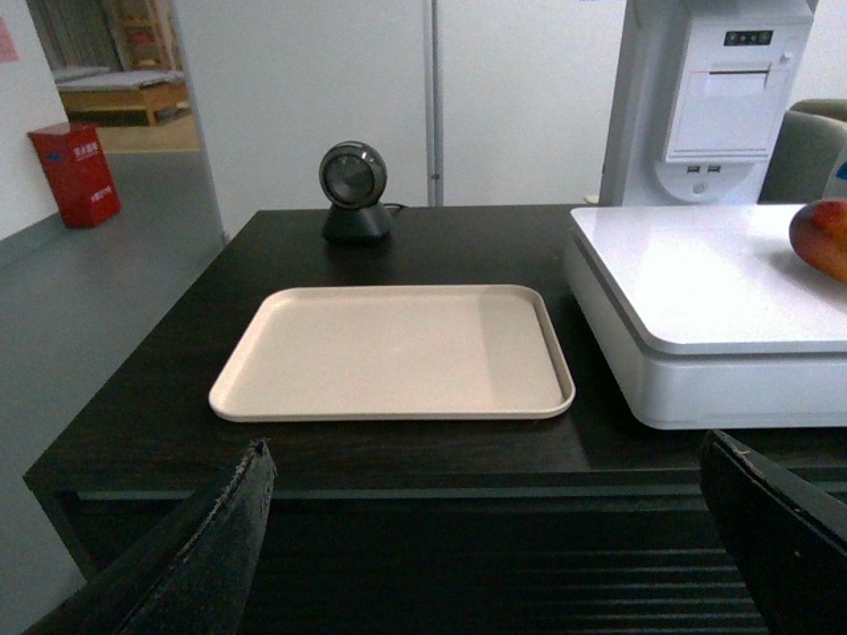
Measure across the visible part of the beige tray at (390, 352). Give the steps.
Real size ≈ 30.4 cm
Opposite edges: (231, 354), (559, 351)
Apparent size = sqrt((559 - 231)^2 + (354 - 351)^2) = 328 px
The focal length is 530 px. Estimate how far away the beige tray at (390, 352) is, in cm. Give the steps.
Distance from the camera = focal length * real size / apparent size = 530 * 30.4 / 328 = 49.1 cm
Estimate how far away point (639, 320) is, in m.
0.384
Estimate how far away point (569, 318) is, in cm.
55.8
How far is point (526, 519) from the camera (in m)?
0.387
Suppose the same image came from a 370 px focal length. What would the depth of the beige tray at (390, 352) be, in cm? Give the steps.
Distance from the camera = focal length * real size / apparent size = 370 * 30.4 / 328 = 34.3 cm
